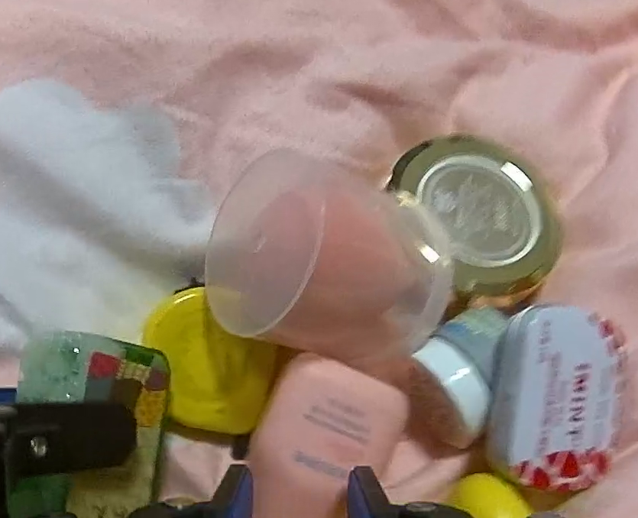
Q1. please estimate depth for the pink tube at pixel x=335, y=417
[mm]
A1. Looks like 171 millimetres.

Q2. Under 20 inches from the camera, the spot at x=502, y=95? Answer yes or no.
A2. yes

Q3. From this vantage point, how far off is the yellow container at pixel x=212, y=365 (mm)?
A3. Around 193 millimetres.

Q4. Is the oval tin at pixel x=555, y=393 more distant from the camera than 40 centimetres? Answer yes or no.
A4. no

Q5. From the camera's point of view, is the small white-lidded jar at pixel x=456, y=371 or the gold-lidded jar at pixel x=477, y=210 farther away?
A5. I'd go with the gold-lidded jar.

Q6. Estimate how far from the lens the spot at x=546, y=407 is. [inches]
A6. Somewhere near 6.3 inches.

